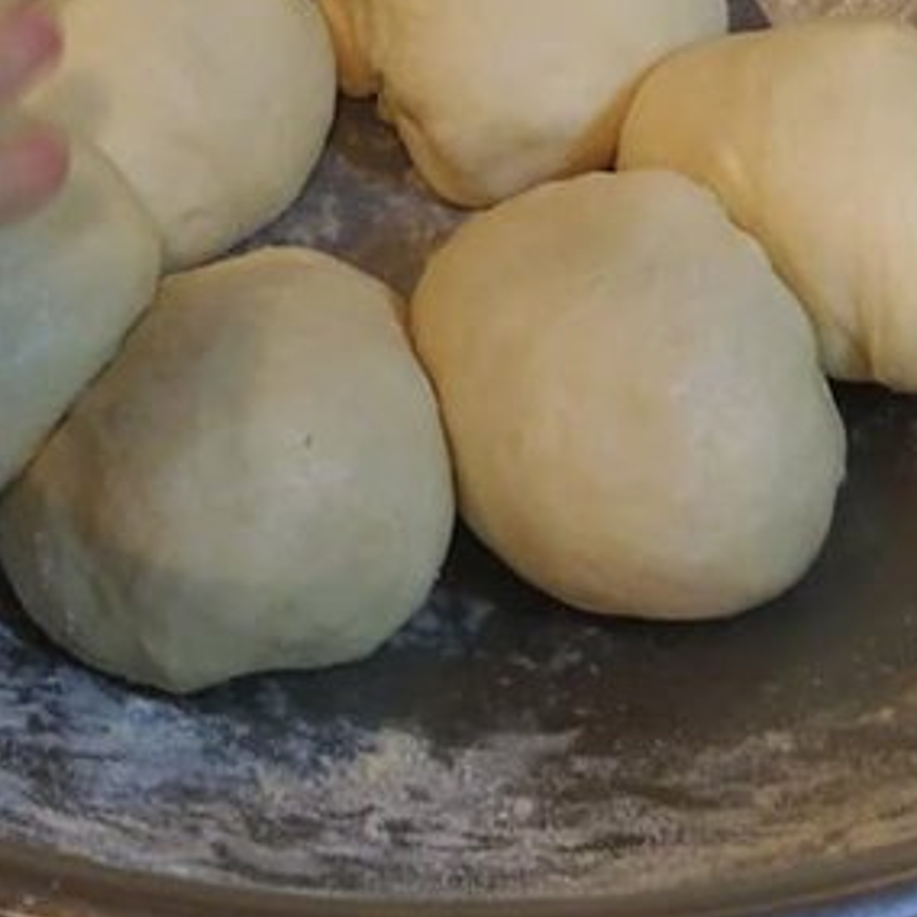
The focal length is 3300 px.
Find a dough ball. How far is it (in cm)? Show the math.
Pixel: (237, 482)
Endpoints: (62, 647), (401, 330)
Apparent size = √((401 − 62)² + (647 − 330)²) = 464 px
Physical size ≈ 7.2 cm
Distance from the camera = focal length × physical size ÷ apparent size = 3300 × 7.2 ÷ 464 = 51.2 cm
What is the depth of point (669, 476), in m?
0.511
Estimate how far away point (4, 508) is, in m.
0.526
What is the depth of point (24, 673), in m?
0.509
